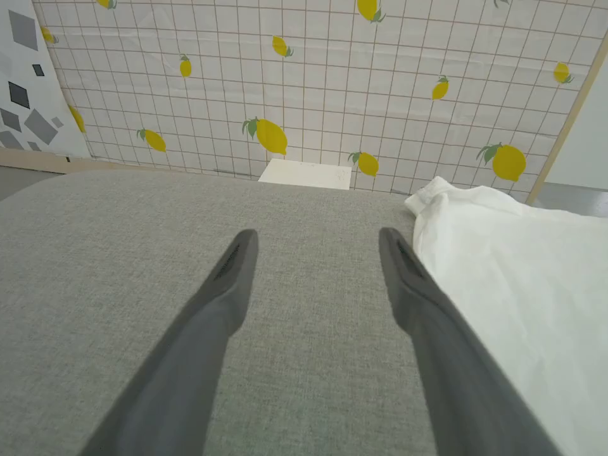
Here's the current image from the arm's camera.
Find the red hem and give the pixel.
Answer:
not in view
Of the spot at (422,41) and the spot at (137,196), is the latter farther from the camera?
Answer:
no
Does this frame include the lemon-print panel?
Answer:
yes
